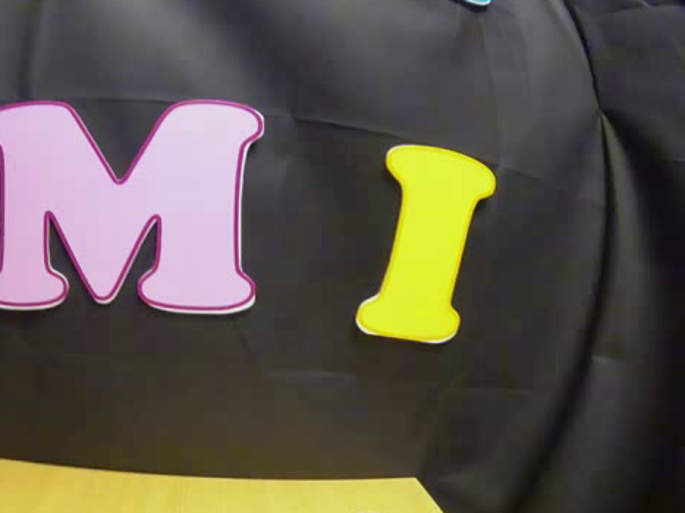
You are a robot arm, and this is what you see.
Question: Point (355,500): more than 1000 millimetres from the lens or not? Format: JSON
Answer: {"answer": false}

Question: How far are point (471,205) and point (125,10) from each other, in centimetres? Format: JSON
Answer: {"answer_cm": 52.6}

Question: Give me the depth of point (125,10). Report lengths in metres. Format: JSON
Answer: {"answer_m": 0.495}

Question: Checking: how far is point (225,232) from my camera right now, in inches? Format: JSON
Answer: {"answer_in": 22.4}

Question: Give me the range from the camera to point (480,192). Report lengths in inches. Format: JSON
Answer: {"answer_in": 25.7}

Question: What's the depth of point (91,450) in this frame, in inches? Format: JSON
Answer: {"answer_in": 21.9}

